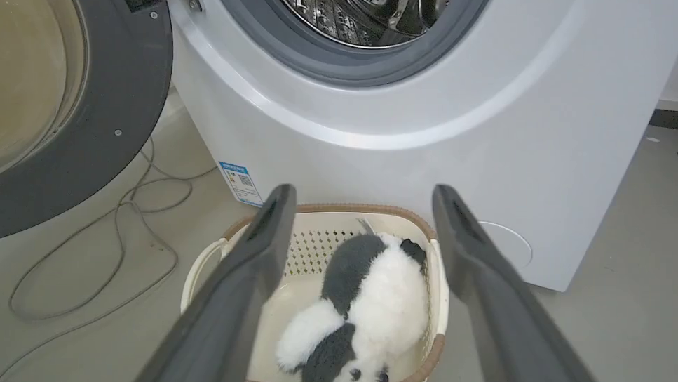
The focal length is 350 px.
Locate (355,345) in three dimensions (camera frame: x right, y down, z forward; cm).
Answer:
(1.9, 17.3, 39.3)

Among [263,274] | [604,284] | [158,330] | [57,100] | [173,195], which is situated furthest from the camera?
[173,195]

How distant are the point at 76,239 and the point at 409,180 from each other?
77.1cm

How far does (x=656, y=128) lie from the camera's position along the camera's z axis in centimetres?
70.2

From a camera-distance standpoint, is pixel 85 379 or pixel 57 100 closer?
pixel 57 100

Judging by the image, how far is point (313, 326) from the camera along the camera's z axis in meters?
0.408

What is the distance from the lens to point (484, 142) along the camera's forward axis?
360 millimetres

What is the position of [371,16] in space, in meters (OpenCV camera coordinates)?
(0.069, -0.370, 0.713)

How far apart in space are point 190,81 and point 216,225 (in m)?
0.325

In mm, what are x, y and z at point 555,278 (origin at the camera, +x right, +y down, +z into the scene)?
(296, 119, 458)

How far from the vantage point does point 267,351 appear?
518mm

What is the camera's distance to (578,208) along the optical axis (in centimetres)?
36.4

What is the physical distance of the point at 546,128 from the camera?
31.9 cm

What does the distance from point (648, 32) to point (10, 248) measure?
1173 millimetres

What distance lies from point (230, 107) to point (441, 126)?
1.037ft

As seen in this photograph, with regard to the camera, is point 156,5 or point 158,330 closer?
point 156,5

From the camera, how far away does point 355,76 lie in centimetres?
40.4

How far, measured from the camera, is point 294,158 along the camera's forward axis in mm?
533

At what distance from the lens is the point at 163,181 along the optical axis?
0.901m

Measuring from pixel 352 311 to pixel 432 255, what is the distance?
0.388 feet

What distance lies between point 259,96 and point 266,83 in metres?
0.024

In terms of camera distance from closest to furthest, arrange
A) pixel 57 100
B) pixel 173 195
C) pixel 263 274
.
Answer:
pixel 263 274
pixel 57 100
pixel 173 195

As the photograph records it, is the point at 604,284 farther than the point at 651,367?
Yes
